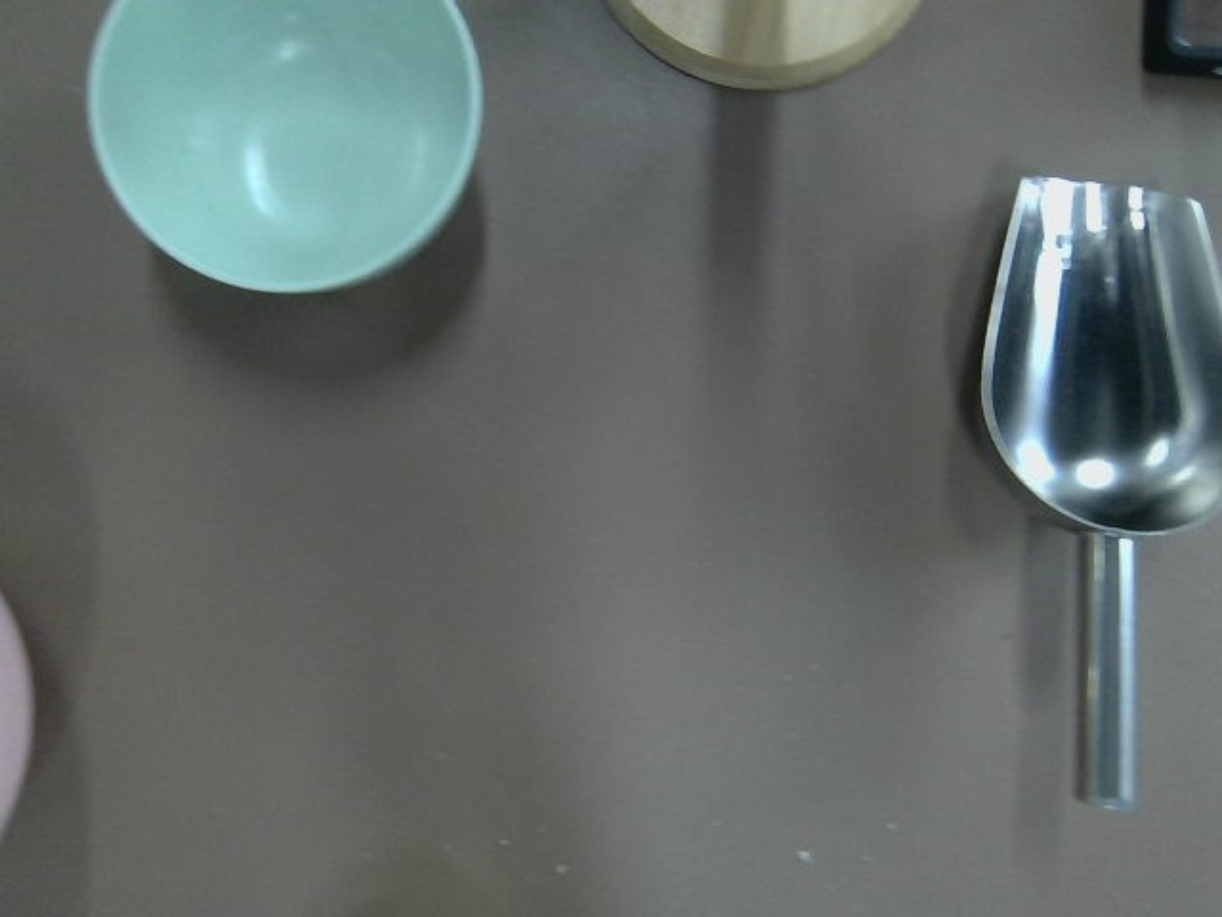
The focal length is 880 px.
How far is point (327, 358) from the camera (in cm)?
35.7
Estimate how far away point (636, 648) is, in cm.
35.3
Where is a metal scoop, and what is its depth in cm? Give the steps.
Pixel: (1100, 381)
Edge pixels: (1101, 184), (1101, 805)
Apparent span = 805 − 184 = 621 px
Physical span ≈ 23.2 cm
Depth = focal length × physical span / apparent span = 880 × 23.2 / 621 = 32.9 cm
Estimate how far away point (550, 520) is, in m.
0.355
